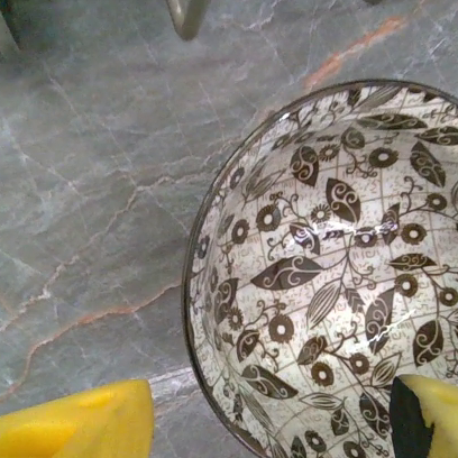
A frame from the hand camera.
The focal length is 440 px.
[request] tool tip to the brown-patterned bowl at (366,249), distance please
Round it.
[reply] Around 4 inches.
